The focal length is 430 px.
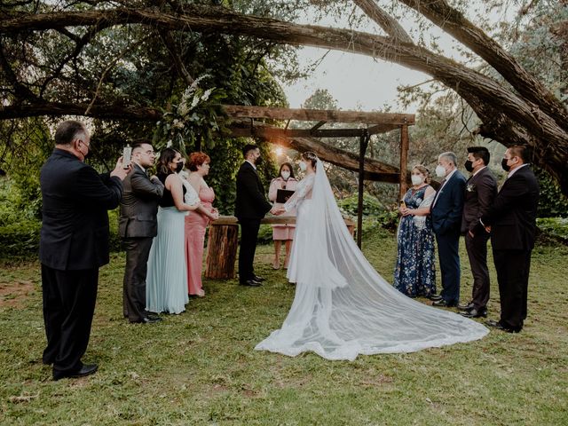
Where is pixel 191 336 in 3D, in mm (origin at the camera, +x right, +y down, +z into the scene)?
(-1002, 1337, 4680)

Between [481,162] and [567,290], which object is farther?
[567,290]

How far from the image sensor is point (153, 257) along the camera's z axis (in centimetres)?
564

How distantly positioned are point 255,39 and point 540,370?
31.6 feet

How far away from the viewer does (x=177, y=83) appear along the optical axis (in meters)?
11.3

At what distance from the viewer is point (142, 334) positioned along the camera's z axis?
186 inches

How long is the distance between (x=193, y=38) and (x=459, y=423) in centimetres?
984

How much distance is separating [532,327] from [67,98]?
9.77m

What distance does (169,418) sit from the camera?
289cm

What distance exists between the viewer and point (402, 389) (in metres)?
3.39

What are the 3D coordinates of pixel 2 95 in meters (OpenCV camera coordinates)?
(-5.69, -2.38, 8.75)

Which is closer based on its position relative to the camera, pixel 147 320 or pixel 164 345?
pixel 164 345

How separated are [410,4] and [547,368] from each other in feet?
18.1

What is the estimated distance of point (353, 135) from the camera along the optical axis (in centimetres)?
941

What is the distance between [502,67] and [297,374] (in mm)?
6229

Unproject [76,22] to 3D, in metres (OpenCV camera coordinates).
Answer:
(-3.29, -3.02, 6.88)

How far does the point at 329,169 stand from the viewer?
20.8 meters

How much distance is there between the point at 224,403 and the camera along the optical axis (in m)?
3.11

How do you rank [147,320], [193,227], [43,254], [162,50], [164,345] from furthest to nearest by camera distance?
[162,50]
[193,227]
[147,320]
[164,345]
[43,254]

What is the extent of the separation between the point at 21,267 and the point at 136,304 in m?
5.33

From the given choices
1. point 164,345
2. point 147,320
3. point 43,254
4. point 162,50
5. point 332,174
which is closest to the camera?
point 43,254

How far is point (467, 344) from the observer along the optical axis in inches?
175

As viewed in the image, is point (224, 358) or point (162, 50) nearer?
point (224, 358)
